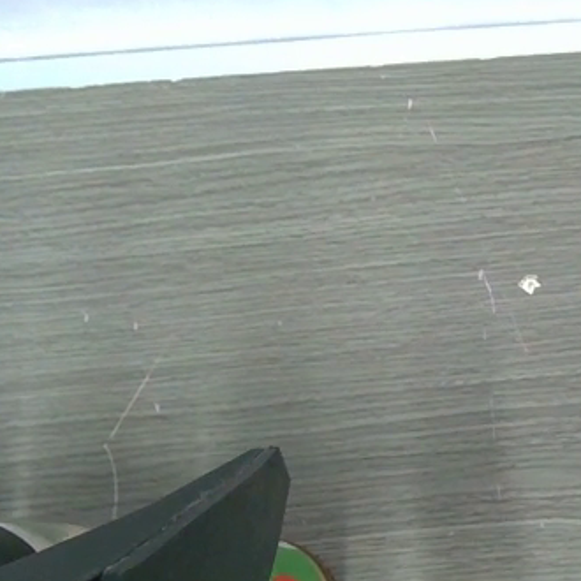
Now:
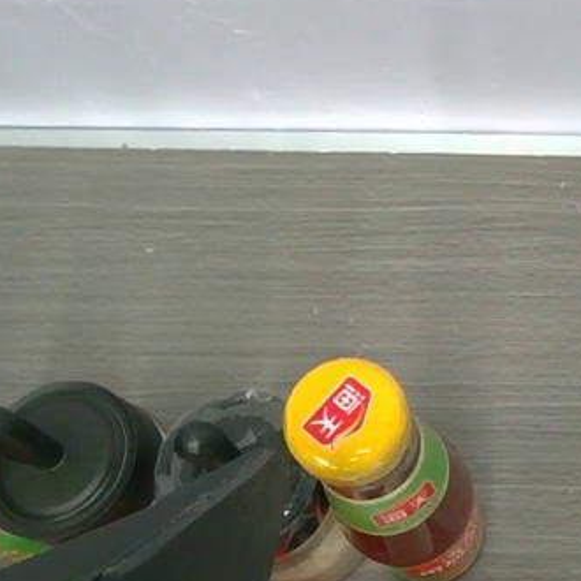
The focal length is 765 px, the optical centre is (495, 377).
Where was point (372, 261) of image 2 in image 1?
[157, 238]
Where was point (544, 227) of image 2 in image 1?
[389, 167]
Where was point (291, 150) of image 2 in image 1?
[31, 88]
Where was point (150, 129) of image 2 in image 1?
out of view
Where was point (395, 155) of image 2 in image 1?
[177, 83]
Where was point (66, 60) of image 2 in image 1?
out of view
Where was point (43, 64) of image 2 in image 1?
out of view
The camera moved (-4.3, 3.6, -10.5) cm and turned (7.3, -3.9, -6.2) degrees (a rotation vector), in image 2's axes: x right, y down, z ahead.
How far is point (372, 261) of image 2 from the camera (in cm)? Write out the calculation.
In image 1: (157, 238)
Lens distortion: small
With the camera's turn undone = (157, 238) rotated by (-7.3, 3.9, 6.2) degrees = (234, 308)
Shift in x = 234 - 372 = -138 px
Pixels from centre = 234 - 495 = -261 px
Depth = (focal length * move right - pixels from centre * move ahead) / shift = (765 * (-4.3) - (-261) * (-10.5)) / (-138) = (-3289.5 - 2740.5) / (-138) = -6030 / (-138) = 43.7 cm
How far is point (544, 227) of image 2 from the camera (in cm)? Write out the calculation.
In image 1: (389, 167)
Lens distortion: small
With the camera's turn undone = (389, 167) rotated by (-7.3, 3.9, 6.2) degrees = (461, 263)
Shift in x = 461 - 544 = -83 px
Pixels from centre = 461 - 495 = -34 px
Depth = (focal length * move right - pixels from centre * move ahead) / shift = (765 * (-4.3) - (-34) * (-10.5)) / (-83) = (-3289.5 - 357) / (-83) = -3646.5 / (-83) = 43.9 cm
